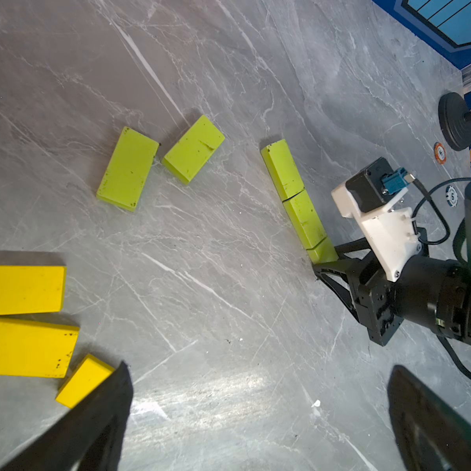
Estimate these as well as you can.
| sideways alignment to the yellow blocks | 169 mm to the left. |
